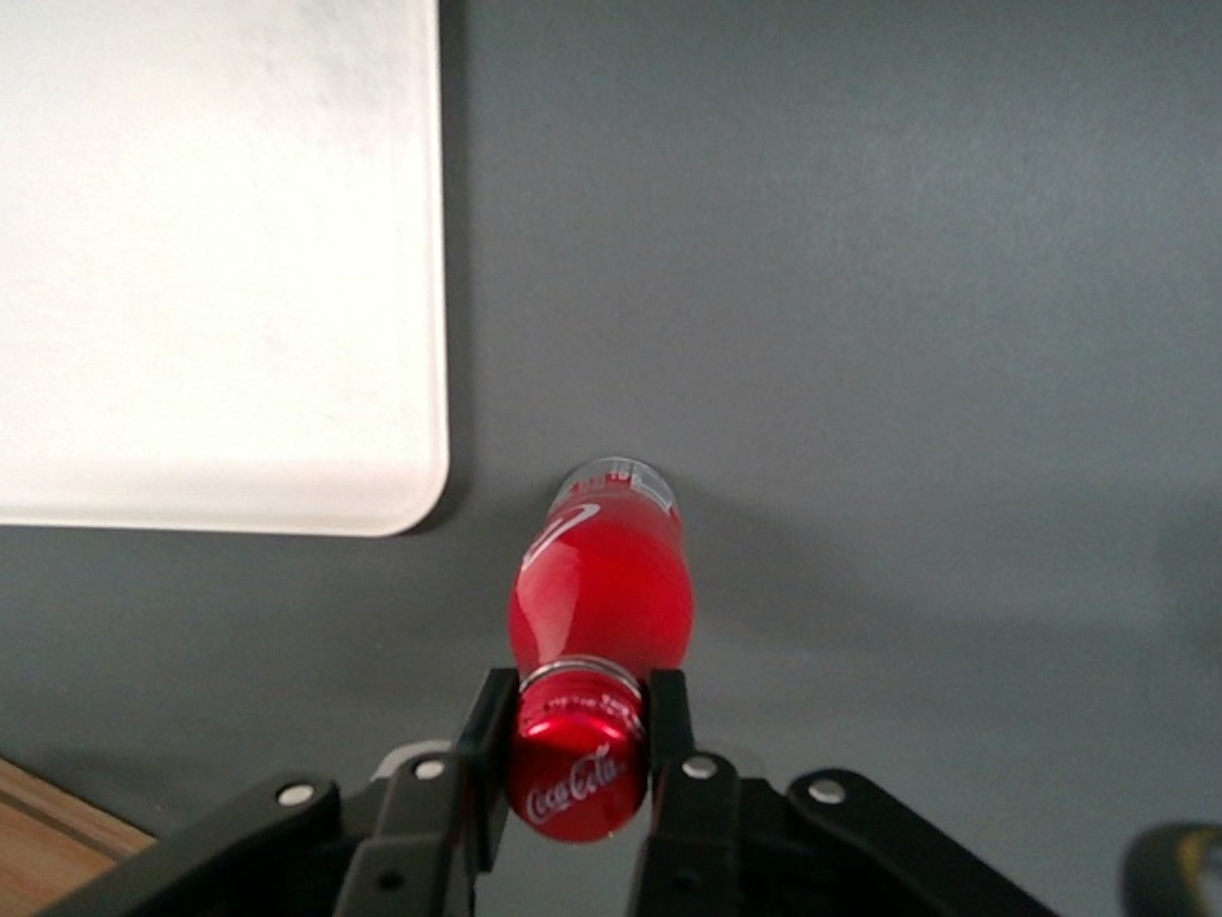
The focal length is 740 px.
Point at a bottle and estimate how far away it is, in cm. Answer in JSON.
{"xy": [600, 600], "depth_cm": 16.9}
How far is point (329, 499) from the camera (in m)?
0.316
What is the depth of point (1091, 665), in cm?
31.4
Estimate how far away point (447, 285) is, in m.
0.299
